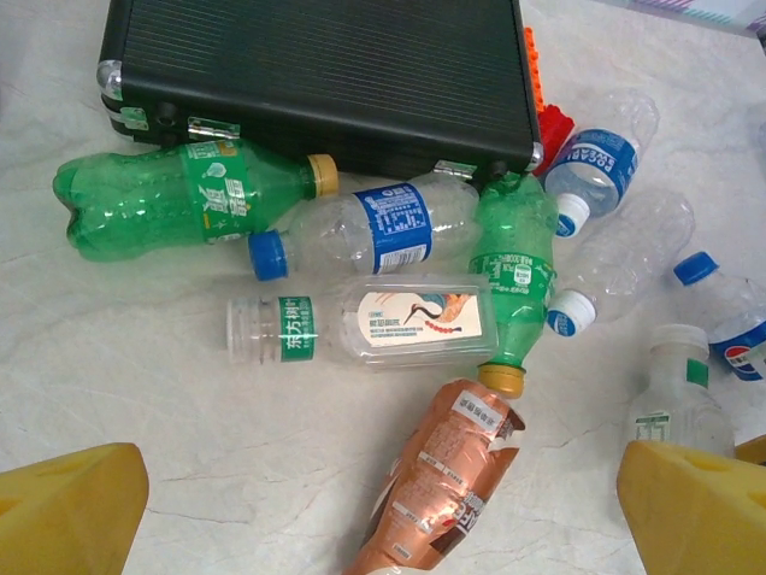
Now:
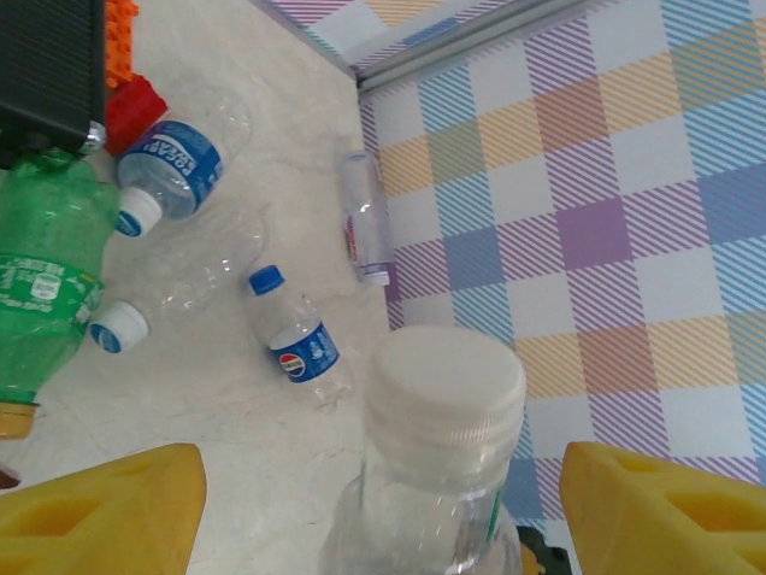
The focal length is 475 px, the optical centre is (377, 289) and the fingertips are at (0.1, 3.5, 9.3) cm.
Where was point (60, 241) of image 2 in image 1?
[526, 239]
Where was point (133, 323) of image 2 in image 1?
[583, 308]
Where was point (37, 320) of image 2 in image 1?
[521, 300]
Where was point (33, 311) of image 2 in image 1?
[517, 294]
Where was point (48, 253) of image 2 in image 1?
[520, 249]
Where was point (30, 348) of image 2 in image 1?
[518, 324]
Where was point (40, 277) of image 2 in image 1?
[518, 268]
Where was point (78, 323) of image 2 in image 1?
[544, 306]
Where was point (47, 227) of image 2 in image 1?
[515, 230]
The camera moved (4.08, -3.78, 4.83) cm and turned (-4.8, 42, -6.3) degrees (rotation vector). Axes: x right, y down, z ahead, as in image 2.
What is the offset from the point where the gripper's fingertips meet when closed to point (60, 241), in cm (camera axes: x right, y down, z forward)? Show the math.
In image 1: (526, 239)
Lens distortion: small
Corrected for the turn = (526, 239) rotated by (4.8, -42, 6.3) degrees = (168, 190)
Parallax in x = 168 - 60 = 108 px
Pixels from centre = 168 - 377 = -209 px
Depth = (focal length · move right - pixels from centre · move ahead) / parallax = (475 · 4.08 - (-209) · 4.83) / 108 = (1938 - (-1009.47)) / 108 = 2947.47 / 108 = 27.3 cm
Right of the camera ≈ -18.5 cm
Down from the camera ≈ -2.8 cm
Offset = (right, down, depth) - fingertips = (-18.5, -2.8, 27.3) - (0.1, 3.5, 9.3) = (-18.6, -6.3, 18.0) cm
If I closed now, would that point be between the fingertips? no
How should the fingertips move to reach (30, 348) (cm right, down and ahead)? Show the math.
In image 1: (518, 324)
Lens distortion: small
Corrected for the turn = (518, 324) rotated by (4.8, -42, 6.3) degrees = (149, 279)
Parallax in x = 149 - 30 = 119 px
Pixels from centre = 149 - 377 = -228 px
Depth = (focal length · move right - pixels from centre · move ahead) / parallax = (475 · 4.08 - (-228) · 4.83) / 119 = (1938 - (-1101.24)) / 119 = 3039.24 / 119 = 25.5 cm
Right of the camera ≈ -18.9 cm
Down from the camera ≈ 3.2 cm
Offset = (right, down, depth) - fingertips = (-18.9, 3.2, 25.5) - (0.1, 3.5, 9.3) = (-19.0, -0.3, 16.2) cm
If I closed now, would that point be between the fingertips? no
